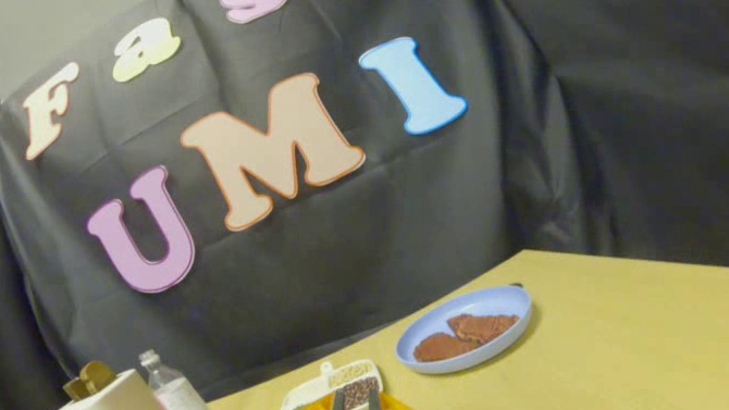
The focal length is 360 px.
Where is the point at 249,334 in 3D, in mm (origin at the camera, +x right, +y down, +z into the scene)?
(-283, 354, 783)

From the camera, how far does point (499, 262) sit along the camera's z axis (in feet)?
2.50

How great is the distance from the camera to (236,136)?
828 millimetres

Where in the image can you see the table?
(667, 394)

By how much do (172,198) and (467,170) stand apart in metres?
0.72

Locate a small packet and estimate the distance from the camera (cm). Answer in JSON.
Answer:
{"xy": [341, 383], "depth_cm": 43.4}

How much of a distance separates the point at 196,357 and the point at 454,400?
28.96 inches

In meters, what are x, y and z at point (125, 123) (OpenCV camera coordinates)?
(-0.660, -0.291, 0.815)

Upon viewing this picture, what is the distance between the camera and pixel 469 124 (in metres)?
0.82

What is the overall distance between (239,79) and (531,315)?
88.2cm

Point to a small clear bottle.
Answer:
[185, 405]

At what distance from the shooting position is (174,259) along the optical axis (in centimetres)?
78.9

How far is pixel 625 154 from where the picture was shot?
2.302 feet

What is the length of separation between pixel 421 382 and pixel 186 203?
0.71 metres

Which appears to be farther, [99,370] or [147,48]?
[147,48]

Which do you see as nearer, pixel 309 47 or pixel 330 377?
pixel 330 377

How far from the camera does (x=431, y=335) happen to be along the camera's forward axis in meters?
0.47

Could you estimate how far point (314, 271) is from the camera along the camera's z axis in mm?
808

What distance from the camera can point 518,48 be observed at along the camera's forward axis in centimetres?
82.7
